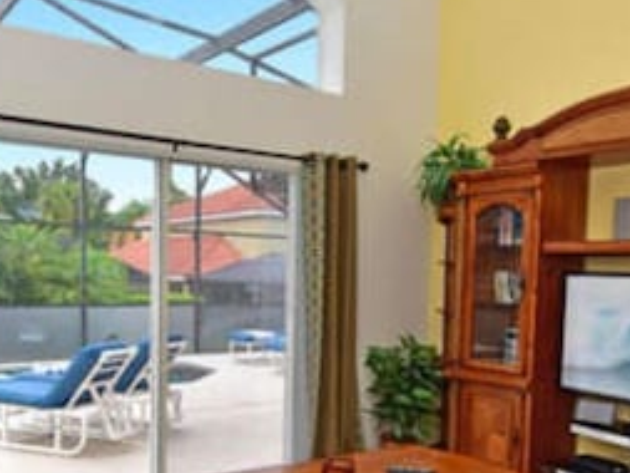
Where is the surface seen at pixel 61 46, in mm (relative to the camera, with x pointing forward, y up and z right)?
(3862, 921, -1260)

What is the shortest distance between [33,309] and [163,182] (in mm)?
993

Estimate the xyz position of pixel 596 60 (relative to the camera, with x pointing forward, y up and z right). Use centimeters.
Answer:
(433, 92, 150)

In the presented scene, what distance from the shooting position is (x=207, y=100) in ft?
14.3

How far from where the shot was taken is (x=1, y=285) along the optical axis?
3.82m

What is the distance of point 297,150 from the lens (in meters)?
4.68

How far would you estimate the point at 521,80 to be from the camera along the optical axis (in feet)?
15.6

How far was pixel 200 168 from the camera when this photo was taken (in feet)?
14.7

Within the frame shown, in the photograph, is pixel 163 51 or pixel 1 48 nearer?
pixel 1 48

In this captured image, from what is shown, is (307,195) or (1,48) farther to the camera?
(307,195)

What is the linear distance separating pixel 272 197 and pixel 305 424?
1413 millimetres

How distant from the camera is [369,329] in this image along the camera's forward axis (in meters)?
4.88

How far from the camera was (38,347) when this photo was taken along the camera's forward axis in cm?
413

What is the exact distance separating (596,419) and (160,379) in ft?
7.76

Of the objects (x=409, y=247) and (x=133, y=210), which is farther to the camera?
(x=409, y=247)

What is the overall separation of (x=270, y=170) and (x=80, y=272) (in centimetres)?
130

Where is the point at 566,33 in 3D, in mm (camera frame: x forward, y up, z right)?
(4503, 1102, 1389)

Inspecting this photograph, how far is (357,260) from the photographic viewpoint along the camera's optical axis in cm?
478

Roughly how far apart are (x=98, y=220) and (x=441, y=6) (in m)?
2.73

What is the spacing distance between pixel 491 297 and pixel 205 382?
6.12 ft

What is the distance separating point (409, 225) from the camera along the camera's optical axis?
5145 millimetres
